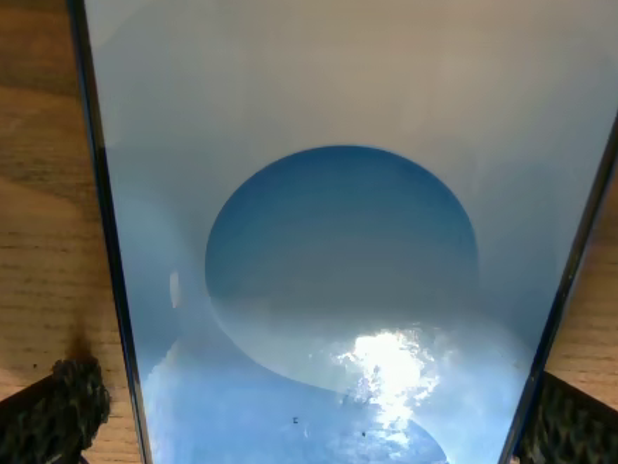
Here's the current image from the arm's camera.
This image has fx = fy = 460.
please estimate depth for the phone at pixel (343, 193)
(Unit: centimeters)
6.9
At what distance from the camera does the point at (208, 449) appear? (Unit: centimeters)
9.2
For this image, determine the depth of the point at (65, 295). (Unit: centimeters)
8.6
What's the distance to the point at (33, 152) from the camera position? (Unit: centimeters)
7.4
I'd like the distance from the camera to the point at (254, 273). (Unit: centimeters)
7.5
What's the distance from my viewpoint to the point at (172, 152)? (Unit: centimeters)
6.7
